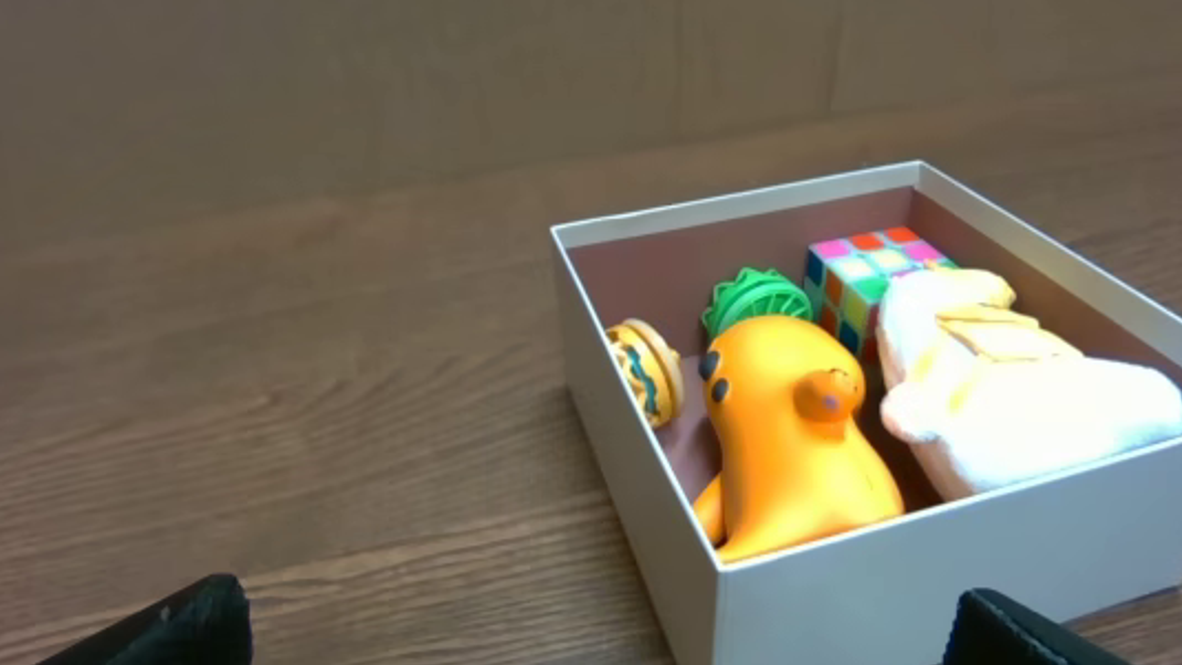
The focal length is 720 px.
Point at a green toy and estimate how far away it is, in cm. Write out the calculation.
Location: (761, 292)
Endpoints: (709, 306), (801, 289)
Span in pixels = sqrt((801 - 709)^2 + (306 - 289)^2) = 94 px
Actual span ≈ 4.4 cm
Depth = focal length * actual span / span in pixels = 720 * 4.4 / 94 = 33.7 cm
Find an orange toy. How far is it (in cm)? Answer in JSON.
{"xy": [800, 489], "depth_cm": 23.3}
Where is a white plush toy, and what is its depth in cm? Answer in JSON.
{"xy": [1010, 409], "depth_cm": 24.0}
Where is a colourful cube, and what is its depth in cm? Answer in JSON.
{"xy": [853, 264], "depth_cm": 34.4}
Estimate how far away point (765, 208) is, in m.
0.34
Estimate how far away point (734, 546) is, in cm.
22.8
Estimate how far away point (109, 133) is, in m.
0.51
